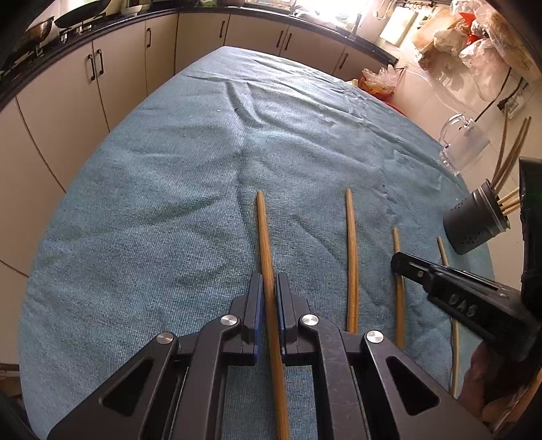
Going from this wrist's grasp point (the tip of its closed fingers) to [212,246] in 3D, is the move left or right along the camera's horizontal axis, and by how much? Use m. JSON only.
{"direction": "left", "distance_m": 0.037}

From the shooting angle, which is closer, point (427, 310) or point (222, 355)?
point (222, 355)

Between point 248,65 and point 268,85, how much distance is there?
0.09m

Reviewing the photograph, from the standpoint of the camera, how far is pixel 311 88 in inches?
11.88

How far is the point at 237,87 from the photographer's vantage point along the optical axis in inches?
9.34

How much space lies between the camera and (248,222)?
0.15 meters

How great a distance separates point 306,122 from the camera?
0.23m

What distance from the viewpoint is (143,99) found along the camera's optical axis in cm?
92.4

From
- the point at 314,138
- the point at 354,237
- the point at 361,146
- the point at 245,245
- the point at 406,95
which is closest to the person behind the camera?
the point at 245,245

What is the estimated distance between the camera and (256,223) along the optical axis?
149 millimetres

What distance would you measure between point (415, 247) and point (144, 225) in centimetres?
25.7

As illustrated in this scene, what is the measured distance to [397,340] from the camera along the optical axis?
13.1 cm

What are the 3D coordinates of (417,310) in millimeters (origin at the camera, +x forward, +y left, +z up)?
(152, -144, -83)

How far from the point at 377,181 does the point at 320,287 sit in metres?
0.15

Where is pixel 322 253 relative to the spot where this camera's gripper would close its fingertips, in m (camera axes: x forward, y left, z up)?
(0.022, -0.040, 0.014)

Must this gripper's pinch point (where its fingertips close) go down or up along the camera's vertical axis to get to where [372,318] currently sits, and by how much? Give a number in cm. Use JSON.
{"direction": "down", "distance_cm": 3.8}

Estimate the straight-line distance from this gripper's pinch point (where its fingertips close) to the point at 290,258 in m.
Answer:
0.02

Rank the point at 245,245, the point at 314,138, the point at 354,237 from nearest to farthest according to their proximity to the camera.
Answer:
the point at 245,245 < the point at 354,237 < the point at 314,138

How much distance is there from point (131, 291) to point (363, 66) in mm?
1523

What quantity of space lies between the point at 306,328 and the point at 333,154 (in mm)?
195

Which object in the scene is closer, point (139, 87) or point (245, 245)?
point (245, 245)

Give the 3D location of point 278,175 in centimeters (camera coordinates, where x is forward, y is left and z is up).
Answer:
(17.7, -0.8, 4.3)

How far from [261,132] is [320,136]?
0.07m

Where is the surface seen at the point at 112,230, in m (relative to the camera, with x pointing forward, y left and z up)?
(0.114, 0.108, -0.004)

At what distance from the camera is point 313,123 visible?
23.7 centimetres

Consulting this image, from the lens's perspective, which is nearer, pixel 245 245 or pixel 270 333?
pixel 270 333

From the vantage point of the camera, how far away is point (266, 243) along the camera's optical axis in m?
0.14
